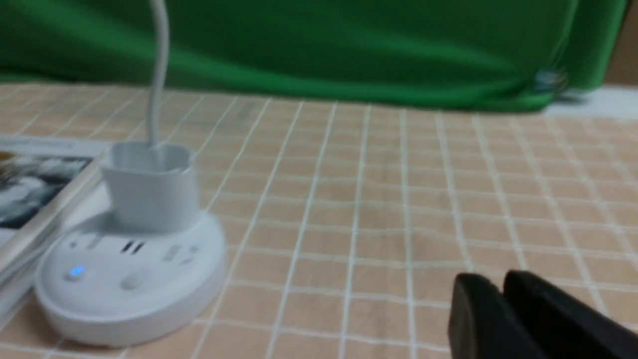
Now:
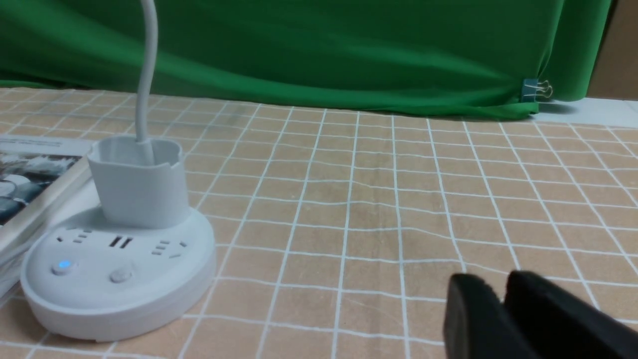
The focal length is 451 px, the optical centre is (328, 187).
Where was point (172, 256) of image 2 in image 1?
[183, 261]
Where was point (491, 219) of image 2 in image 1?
[501, 218]
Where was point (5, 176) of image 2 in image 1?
[19, 179]
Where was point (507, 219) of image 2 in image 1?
[516, 218]
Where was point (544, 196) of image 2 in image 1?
[554, 193]
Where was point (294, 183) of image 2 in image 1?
[303, 182]
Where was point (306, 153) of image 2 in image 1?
[315, 151]
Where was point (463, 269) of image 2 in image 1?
[470, 270]
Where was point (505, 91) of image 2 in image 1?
[517, 84]
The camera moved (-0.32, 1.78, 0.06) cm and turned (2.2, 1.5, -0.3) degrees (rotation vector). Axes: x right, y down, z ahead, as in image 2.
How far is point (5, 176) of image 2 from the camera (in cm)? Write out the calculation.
Same point in image 1: (19, 179)
Lens distortion: small
With the camera's turn undone = (19, 179) rotated by (-2.2, -1.5, 0.3) degrees = (1, 195)
Parallax in y = 195 − 176 = 19 px
Pixels from centre = 195 − 187 = 8 px
Depth = (focal length × move down − pixels from centre × move ahead) / parallax = (451 × 1.78 − 8 × 0.06) / 19 = (802.78 − 0.48) / 19 = 802.3 / 19 = 42.2 cm
